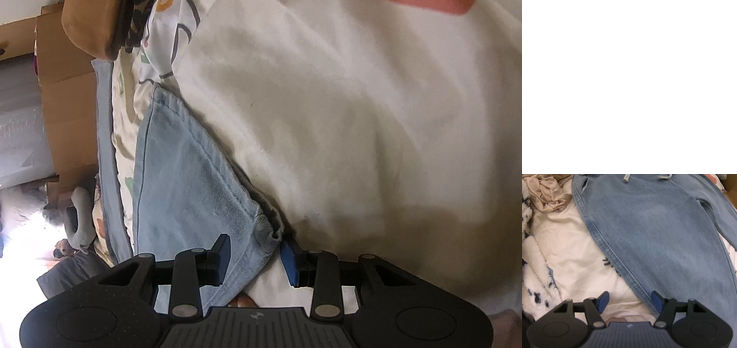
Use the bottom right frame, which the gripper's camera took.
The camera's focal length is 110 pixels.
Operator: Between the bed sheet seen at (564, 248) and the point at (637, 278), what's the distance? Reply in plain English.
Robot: Looks like 147 millimeters.
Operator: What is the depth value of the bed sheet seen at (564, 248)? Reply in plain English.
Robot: I'd estimate 172 millimeters.
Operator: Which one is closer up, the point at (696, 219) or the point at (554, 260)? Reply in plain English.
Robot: That's the point at (554, 260).
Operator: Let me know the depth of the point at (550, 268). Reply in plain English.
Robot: Its depth is about 158 millimeters.
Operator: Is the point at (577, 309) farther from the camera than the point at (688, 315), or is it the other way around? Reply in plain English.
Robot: The point at (577, 309) is the more distant one.
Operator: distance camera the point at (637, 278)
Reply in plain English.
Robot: 162 millimeters from the camera.
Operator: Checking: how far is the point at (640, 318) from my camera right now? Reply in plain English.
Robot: It's about 154 millimeters away.
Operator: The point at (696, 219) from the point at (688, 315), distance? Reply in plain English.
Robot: It's about 227 millimeters.
